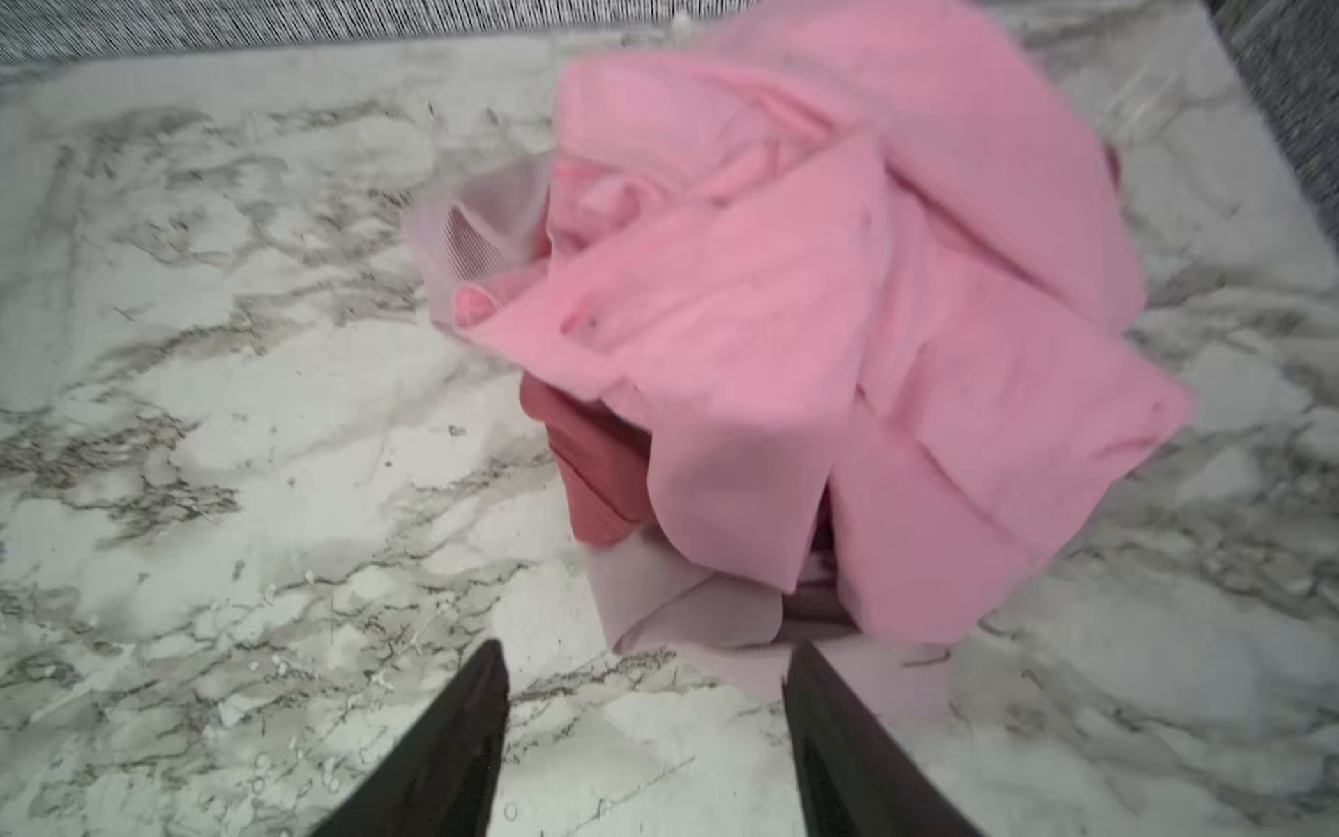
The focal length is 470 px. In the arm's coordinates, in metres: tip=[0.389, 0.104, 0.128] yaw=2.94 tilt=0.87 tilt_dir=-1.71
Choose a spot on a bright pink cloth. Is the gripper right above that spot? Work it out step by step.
Bright pink cloth: at (834, 326)
Where the gripper would land: (662, 646)
Offset right in the image ~ 0.051 m
Offset up in the image ~ 0.075 m
Image right, in the arm's axes = (cos(yaw), sin(yaw)) = (cos(2.94), sin(2.94)) = (-0.980, 0.200)
Image up, in the arm's axes = (-sin(yaw), cos(yaw)) = (-0.200, -0.980)
Move = offset right * image right + offset up * image up = 0.051 * (-0.980, 0.200) + 0.075 * (-0.200, -0.980) = (-0.065, -0.063) m
Target = tip + move = (0.389, 0.104) + (-0.065, -0.063) = (0.324, 0.041) m
Distance to move = sqrt((-0.065)**2 + (-0.063)**2) = 0.091 m
Lined up (within 0.02 m)? 0.091 >= 0.02, so no
